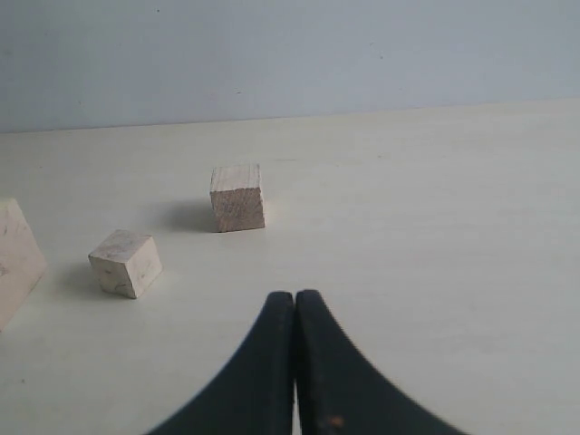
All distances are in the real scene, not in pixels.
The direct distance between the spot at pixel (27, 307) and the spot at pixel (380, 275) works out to 30.5 centimetres.
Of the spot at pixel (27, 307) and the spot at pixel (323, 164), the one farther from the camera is the spot at pixel (323, 164).
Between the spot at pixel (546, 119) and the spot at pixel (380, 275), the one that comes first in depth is the spot at pixel (380, 275).
